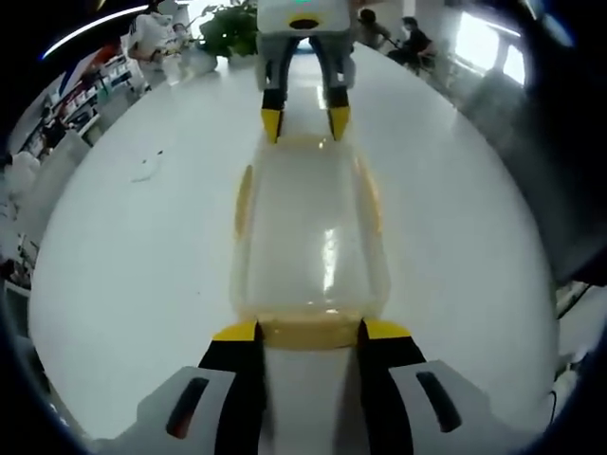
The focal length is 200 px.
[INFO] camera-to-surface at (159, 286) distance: 13.5 cm
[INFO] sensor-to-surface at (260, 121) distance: 25.3 cm
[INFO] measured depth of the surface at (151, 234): 16.2 cm
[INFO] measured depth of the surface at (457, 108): 32.3 cm
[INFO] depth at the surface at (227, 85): 37.7 cm
